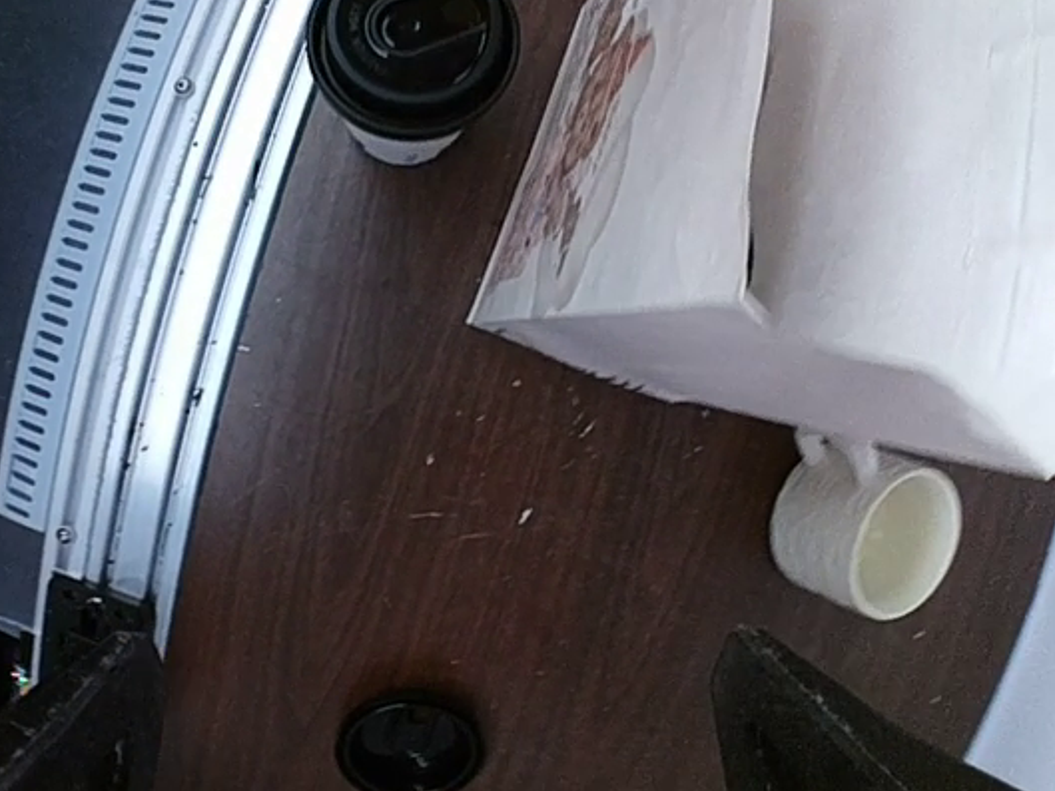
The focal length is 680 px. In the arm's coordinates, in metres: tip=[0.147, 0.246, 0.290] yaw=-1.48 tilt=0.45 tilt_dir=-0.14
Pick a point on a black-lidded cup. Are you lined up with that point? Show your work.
Black-lidded cup: at (411, 28)
Going straight down, the gripper lands at: (382, 437)
Gap right in the picture ≈ 0.009 m
Gap up in the picture ≈ 0.175 m
Picture right, in the arm's axes = (cos(yaw), sin(yaw)) = (cos(-1.48), sin(-1.48)) = (0.091, -0.996)
Picture up, in the arm's axes = (-sin(yaw), cos(yaw)) = (0.996, 0.091)
Move = gap right * picture right + gap up * picture up = 0.009 * (0.091, -0.996) + 0.175 * (0.996, 0.091) = (0.175, 0.007) m
Goal = tip + move = (0.147, 0.246) + (0.175, 0.007) = (0.322, 0.253) m
Length of the move = sqrt(0.175^2 + 0.007^2) = 0.175 m
Lined up (within 0.02 m)? 0.175 >= 0.02, so no
